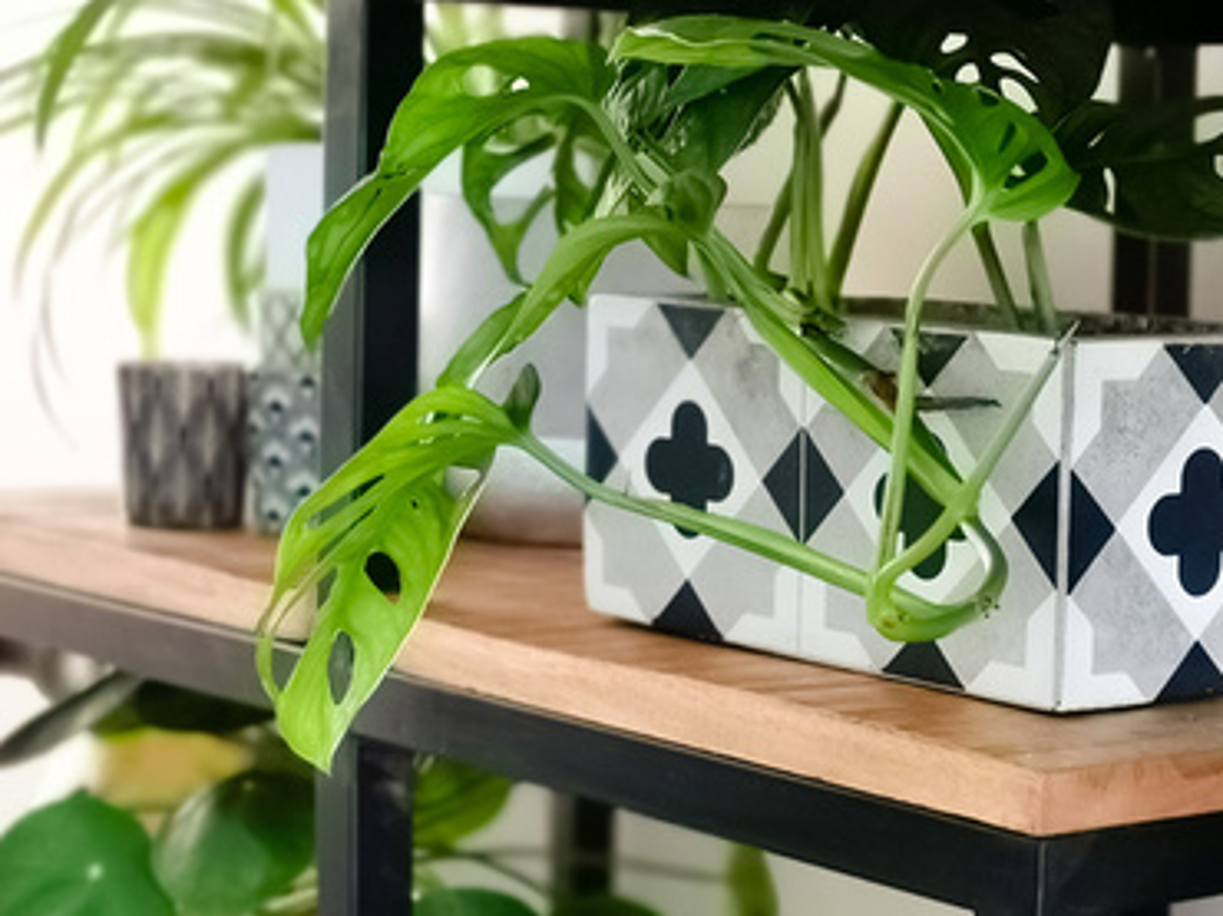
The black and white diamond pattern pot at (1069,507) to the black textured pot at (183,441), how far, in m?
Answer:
0.59 meters.
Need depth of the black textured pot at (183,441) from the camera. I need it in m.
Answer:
1.81 meters.
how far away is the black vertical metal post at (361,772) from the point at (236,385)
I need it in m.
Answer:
0.30 meters.
